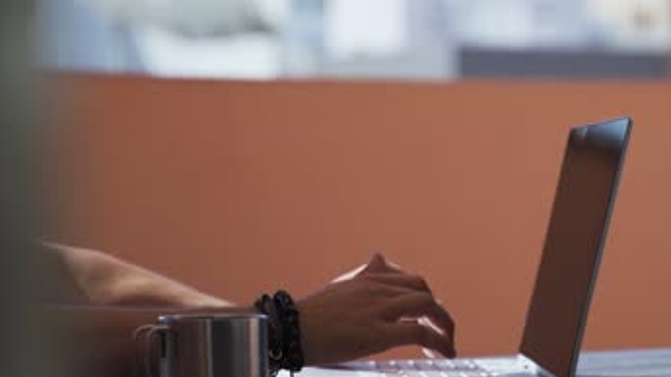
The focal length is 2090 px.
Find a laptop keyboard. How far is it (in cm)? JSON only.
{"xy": [438, 376], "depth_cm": 168.5}
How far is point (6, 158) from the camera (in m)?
0.707
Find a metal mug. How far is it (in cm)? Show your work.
Location: (209, 366)
Edges: (142, 358), (267, 374)
Size in pixels = sqrt((267 - 142)^2 + (374 - 358)^2) = 126 px
Physical size: about 8.8 cm
Depth = focal length * physical size / size in pixels = 2090 * 8.8 / 126 = 146.0 cm
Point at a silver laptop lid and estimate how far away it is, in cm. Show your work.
Location: (574, 245)
Edges: (547, 370), (605, 121)
Size in pixels = sqrt((605 - 547)^2 + (370 - 121)^2) = 256 px
Physical size: about 19.9 cm
Depth = focal length * physical size / size in pixels = 2090 * 19.9 / 256 = 162.5 cm
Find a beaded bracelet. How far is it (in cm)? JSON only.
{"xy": [282, 333], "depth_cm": 167.4}
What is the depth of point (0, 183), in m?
0.707
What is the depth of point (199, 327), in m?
1.464
